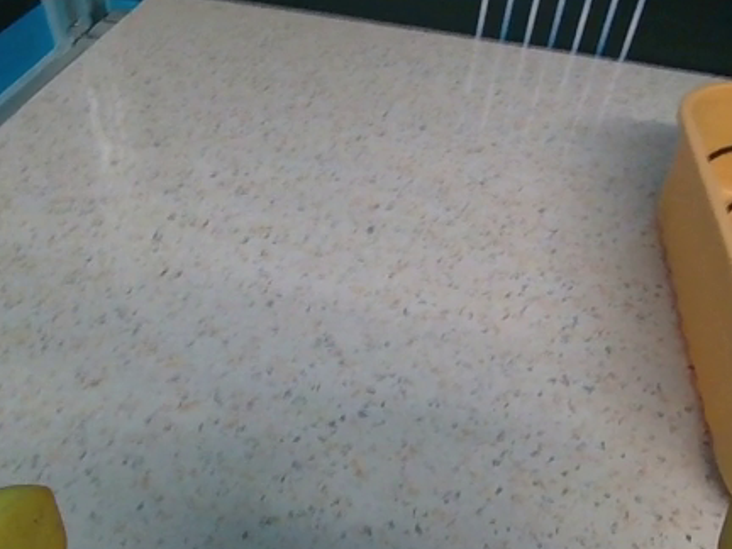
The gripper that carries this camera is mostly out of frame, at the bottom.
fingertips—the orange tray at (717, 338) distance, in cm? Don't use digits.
twenty centimetres
